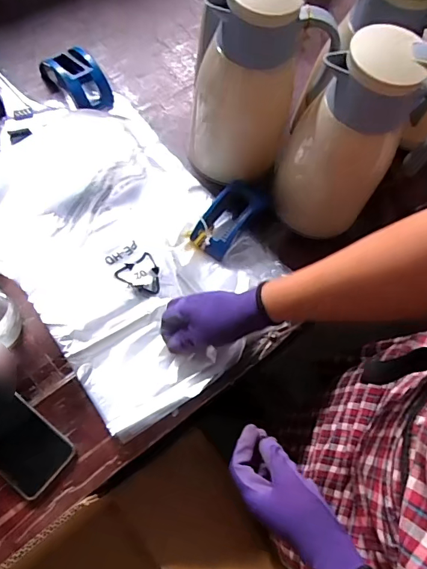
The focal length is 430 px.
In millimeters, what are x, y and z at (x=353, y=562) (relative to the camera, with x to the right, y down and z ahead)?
(121, 242, 358)

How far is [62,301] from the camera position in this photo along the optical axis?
583 millimetres

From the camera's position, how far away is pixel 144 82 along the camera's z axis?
0.79 m

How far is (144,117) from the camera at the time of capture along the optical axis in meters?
0.75

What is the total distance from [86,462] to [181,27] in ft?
2.64

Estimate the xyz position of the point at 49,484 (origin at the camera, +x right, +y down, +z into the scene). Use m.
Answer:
(-0.191, 0.233, 0.471)

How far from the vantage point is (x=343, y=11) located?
3.051ft

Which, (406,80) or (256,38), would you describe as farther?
(256,38)

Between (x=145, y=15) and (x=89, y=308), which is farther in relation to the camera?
(x=145, y=15)

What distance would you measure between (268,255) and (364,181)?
160 millimetres

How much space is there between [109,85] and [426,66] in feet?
1.67

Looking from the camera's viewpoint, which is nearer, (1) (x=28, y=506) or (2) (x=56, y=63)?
(1) (x=28, y=506)

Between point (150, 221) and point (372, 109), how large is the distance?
323 millimetres

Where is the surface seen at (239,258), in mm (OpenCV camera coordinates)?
(37, -36, 641)

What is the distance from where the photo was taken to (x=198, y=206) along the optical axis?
0.67 meters

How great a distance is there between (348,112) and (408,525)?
18.32 inches

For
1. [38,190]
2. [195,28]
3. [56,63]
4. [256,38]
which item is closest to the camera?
[256,38]

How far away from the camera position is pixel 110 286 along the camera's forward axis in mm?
595

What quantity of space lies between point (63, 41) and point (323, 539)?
897 mm

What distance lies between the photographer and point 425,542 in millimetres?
301

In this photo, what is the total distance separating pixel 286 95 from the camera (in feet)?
1.92

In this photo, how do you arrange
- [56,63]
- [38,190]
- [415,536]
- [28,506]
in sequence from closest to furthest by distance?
[415,536], [28,506], [38,190], [56,63]

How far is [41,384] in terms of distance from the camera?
0.53 meters
